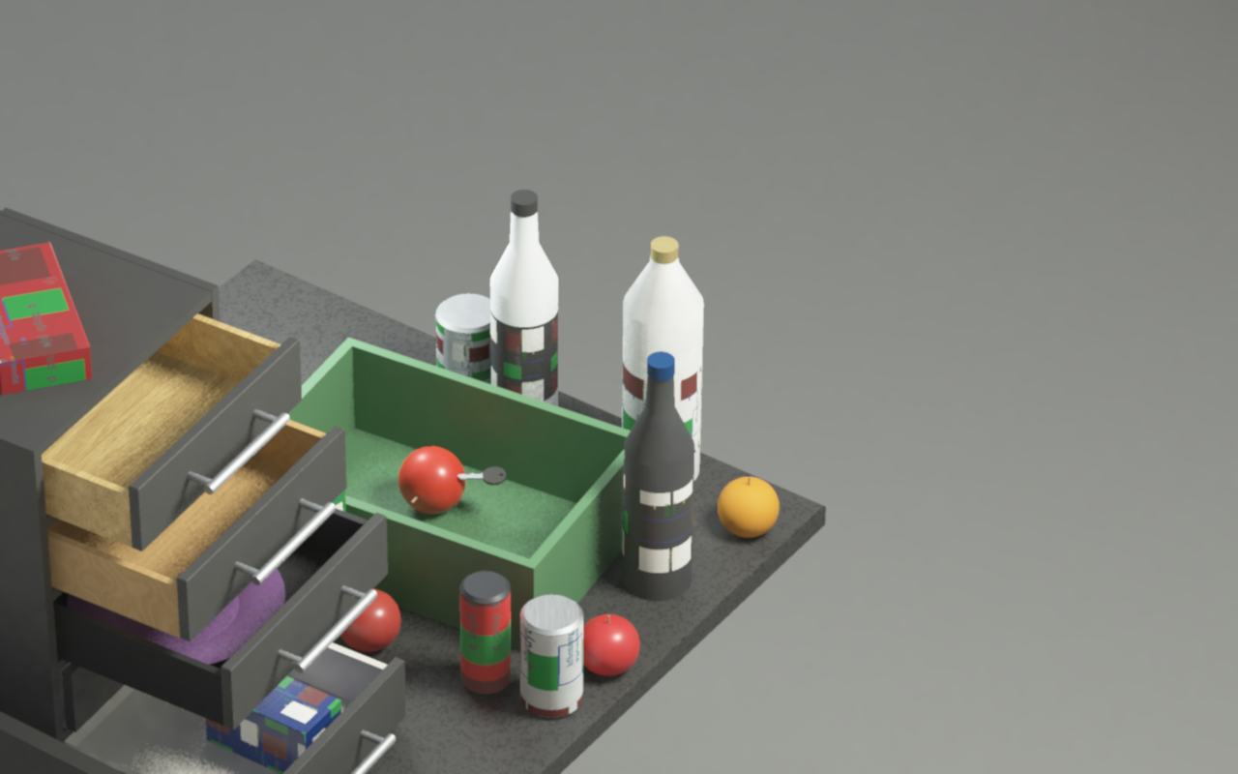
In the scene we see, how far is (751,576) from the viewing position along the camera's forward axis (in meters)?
5.440

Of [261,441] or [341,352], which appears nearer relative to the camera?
[261,441]

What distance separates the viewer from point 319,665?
523.9 cm

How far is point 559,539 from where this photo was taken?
5295 mm

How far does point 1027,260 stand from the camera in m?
7.352

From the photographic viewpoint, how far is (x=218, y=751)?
5.177m

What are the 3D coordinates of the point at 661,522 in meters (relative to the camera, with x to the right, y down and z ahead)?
(0.045, 0.146, 5.335)

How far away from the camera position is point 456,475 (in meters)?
5.477

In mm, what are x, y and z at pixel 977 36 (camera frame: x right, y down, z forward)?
(567, -555, 7832)

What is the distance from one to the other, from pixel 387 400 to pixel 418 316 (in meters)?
1.645

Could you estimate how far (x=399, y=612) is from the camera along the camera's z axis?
5381 millimetres

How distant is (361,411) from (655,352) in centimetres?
49.1

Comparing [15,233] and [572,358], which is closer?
[15,233]

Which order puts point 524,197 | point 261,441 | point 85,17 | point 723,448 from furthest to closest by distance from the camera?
point 85,17
point 723,448
point 524,197
point 261,441

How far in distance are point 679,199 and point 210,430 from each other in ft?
8.668

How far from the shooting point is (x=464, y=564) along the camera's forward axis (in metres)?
5.303

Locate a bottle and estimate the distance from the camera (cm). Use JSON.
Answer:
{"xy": [659, 491], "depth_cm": 530.9}

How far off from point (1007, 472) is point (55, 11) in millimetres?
1852
